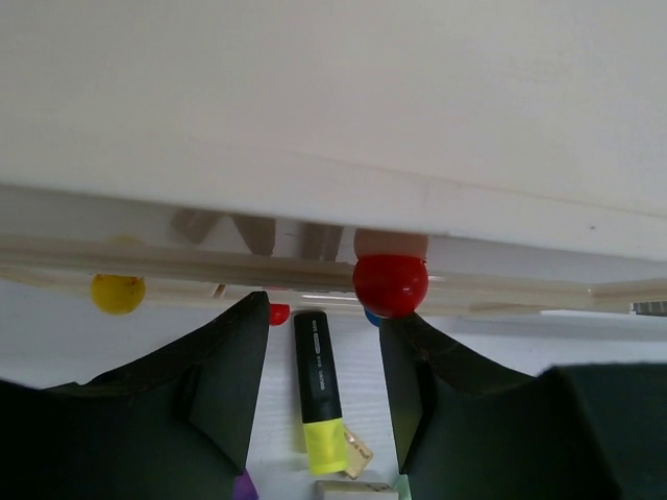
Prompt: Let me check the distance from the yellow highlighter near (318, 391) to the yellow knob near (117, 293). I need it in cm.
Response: 15.9 cm

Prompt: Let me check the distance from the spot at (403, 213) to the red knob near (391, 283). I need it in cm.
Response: 4.1 cm

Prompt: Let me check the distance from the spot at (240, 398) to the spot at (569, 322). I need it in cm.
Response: 35.7 cm

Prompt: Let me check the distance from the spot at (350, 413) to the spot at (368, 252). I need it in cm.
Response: 22.4 cm

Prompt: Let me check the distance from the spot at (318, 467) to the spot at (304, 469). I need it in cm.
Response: 2.5 cm

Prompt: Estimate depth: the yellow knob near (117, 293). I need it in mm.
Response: 151 mm

